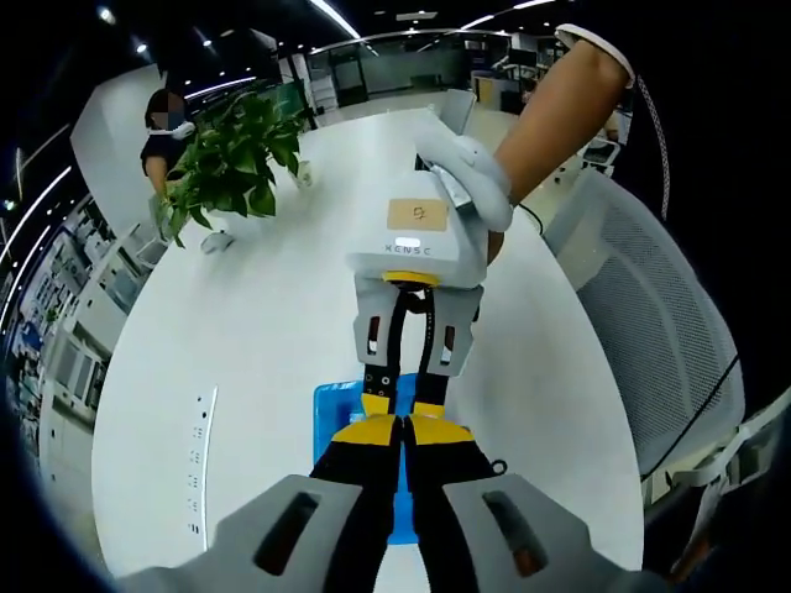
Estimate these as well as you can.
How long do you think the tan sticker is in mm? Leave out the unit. 25
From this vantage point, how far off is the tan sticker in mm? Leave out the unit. 108
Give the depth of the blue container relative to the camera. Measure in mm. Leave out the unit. 274
